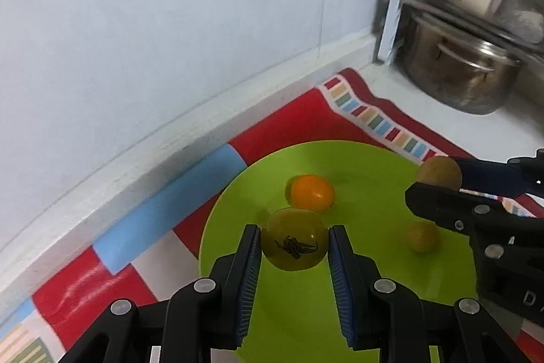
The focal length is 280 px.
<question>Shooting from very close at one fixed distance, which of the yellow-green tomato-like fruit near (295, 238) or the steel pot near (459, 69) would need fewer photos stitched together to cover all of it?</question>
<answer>the yellow-green tomato-like fruit</answer>
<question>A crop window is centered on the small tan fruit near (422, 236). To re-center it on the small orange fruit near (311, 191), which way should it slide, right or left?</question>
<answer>left</answer>
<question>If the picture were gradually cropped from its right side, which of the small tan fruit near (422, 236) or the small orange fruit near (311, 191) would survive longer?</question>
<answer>the small orange fruit</answer>
